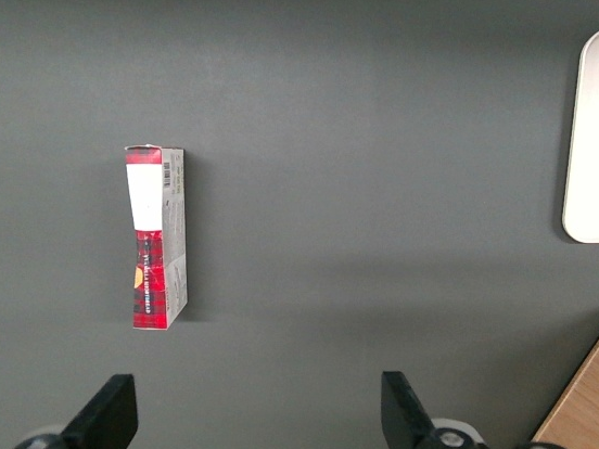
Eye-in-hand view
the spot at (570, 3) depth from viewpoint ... 524 millimeters
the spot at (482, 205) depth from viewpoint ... 558 millimeters
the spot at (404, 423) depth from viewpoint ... 108 millimeters
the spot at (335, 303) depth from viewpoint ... 574 millimeters
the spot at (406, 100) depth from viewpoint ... 534 millimeters
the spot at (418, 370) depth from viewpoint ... 599 millimeters
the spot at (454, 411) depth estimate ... 620 millimeters
